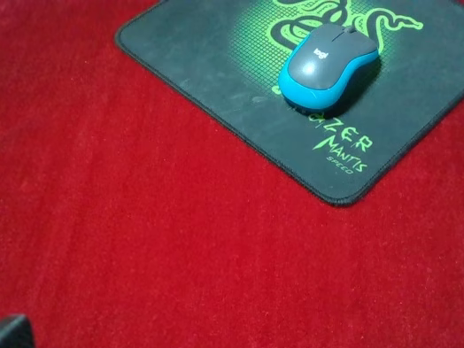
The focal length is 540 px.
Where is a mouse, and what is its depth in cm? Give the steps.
Pixel: (315, 75)
Endpoints: (290, 102), (357, 31)
Size in the image = √((357 − 290)² + (102 − 31)²) = 98 px
Real size ≈ 8.2 cm
Depth = focal length × real size / size in the image = 540 × 8.2 / 98 = 45.2 cm
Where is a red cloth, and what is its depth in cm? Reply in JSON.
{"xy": [191, 290], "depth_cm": 36.9}
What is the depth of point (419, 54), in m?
0.468
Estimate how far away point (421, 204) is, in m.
0.395
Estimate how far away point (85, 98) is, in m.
0.465
